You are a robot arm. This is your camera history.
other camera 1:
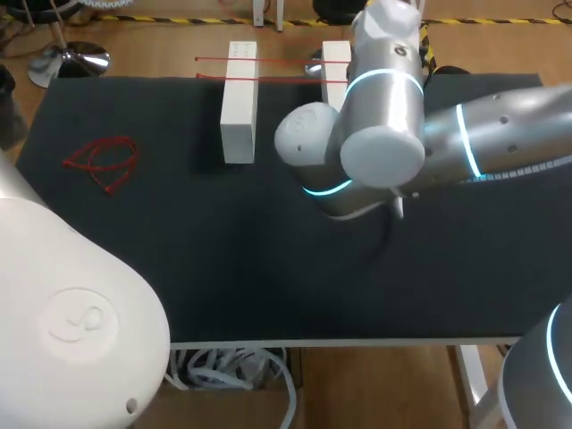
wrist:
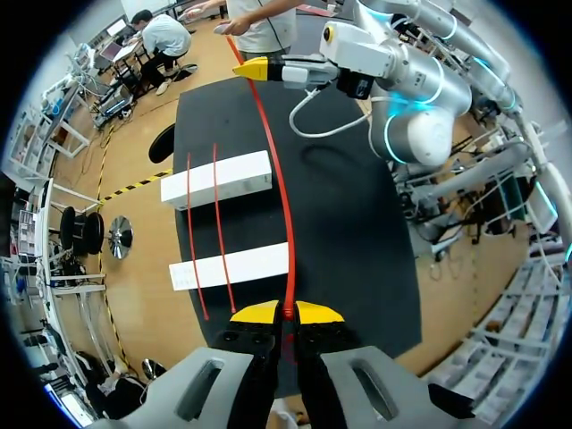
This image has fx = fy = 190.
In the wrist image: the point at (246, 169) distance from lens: 408 mm.
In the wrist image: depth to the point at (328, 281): 488 mm.
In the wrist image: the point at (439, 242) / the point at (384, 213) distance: 844 mm.
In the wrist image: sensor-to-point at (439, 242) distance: 971 mm.
